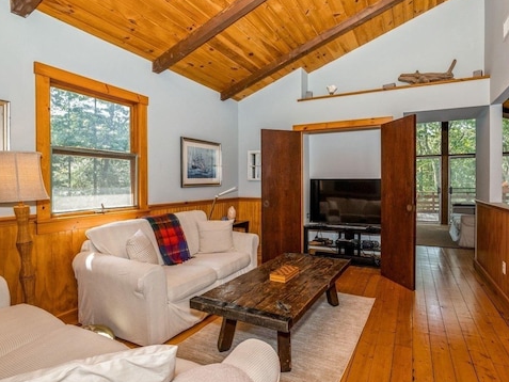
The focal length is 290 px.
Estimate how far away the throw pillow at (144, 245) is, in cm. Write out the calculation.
Edge pixels: (141, 229), (141, 262)
Physical size ~ 27.7 cm
Size in pixels = 262 - 229 = 33 px
Distance from the camera = focal length * physical size / size in pixels = 290 * 27.7 / 33 = 243.4 cm
